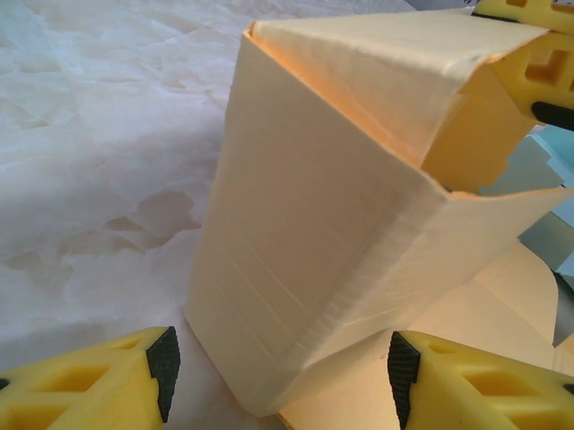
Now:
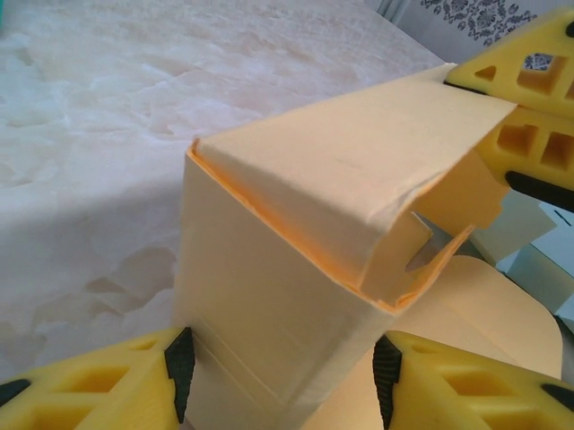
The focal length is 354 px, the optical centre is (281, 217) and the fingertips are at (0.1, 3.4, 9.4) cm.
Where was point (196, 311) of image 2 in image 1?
[234, 225]
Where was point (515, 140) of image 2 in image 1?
[540, 75]
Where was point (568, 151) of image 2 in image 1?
out of view
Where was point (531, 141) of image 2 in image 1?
[560, 71]
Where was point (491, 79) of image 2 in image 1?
[523, 5]
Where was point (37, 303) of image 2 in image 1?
[61, 236]
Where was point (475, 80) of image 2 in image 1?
[506, 7]
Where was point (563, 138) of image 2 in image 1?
out of view
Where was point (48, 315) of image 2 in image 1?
[73, 248]
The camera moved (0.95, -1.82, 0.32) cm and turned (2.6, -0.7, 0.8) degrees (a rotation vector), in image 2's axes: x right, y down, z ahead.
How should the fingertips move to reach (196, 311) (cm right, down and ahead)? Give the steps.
Match in image 1: (234, 225)
Lens distortion: small
Without the rotation = (234, 225) rotated by (-2.6, 0.7, -0.8) degrees = (239, 242)
Shift in y = 242 - 311 = -69 px
Pixels from centre = 242 - 217 = 25 px
Depth = (focal length * move down - pixels from centre * move ahead) / shift = (354 * (-1.82) - 25 * 0.32) / (-69) = (-644.28 - 8) / (-69) = -652.28 / (-69) = 9.5 cm
Right of the camera = (x - centre x) * depth / focal length = (196 - 281) * 9.5 / 354 = -2.3 cm
Down from the camera = (y - centre y) * depth / focal length = (311 - 217) * 9.5 / 354 = 2.5 cm
Offset = (right, down, depth) - fingertips = (-2.3, 2.5, 9.5) - (0.1, 3.4, 9.4) = (-2.4, -0.9, 0.1) cm
Would closing now pinch that exact spot? maybe
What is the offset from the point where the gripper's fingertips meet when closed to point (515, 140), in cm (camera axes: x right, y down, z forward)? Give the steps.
Match in image 1: (540, 75)
Lens distortion: small
Without the rotation = (540, 75) rotated by (-2.6, 0.7, -0.8) degrees = (540, 89)
Shift in y = 89 - 140 = -51 px
Pixels from centre = 89 - 217 = -128 px
Depth = (focal length * move down - pixels from centre * move ahead) / shift = (354 * (-1.82) - (-128) * 0.32) / (-51) = (-644.28 - (-40.96)) / (-51) = -603.32 / (-51) = 11.8 cm
Right of the camera = (x - centre x) * depth / focal length = (515 - 281) * 11.8 / 354 = 7.8 cm
Down from the camera = (y - centre y) * depth / focal length = (140 - 217) * 11.8 / 354 = -2.6 cm
Offset = (right, down, depth) - fingertips = (7.8, -2.6, 11.8) - (0.1, 3.4, 9.4) = (7.7, -6.0, 2.4) cm
Would closing now pinch that exact spot? no
